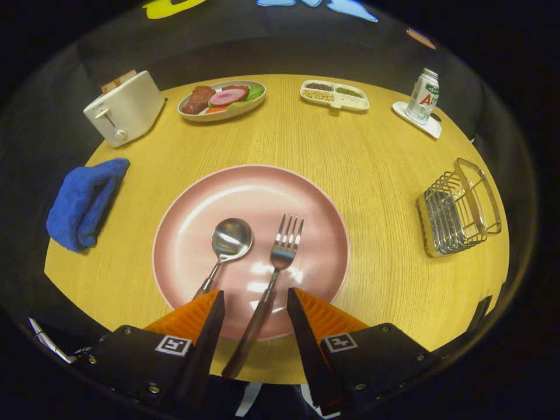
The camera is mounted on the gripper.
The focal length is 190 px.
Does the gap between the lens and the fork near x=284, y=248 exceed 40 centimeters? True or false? False
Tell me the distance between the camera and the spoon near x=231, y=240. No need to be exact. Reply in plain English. Measured from the camera, the spoon near x=231, y=240 is 18 centimeters away.
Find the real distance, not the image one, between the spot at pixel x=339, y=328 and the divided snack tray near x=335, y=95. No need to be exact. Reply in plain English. The straight-line distance between the spot at pixel x=339, y=328 and the divided snack tray near x=335, y=95 is 44 centimeters.
